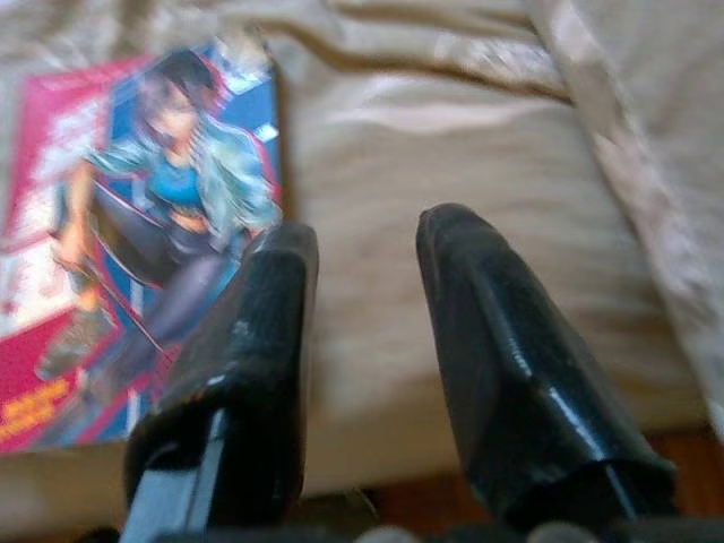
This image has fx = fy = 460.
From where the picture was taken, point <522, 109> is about 22.6 centimeters away.
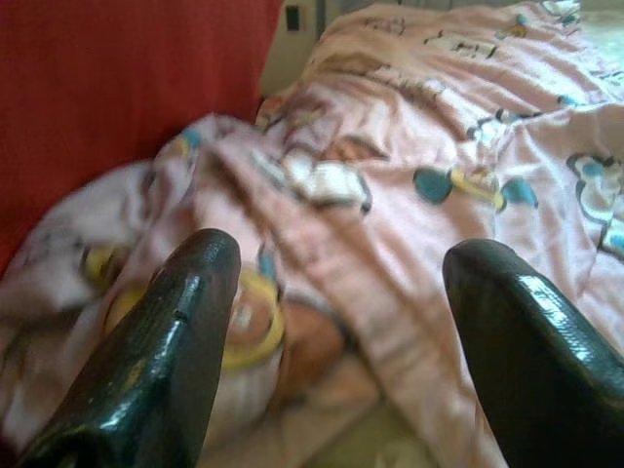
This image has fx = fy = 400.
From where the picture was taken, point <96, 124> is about 35.8 centimeters away.
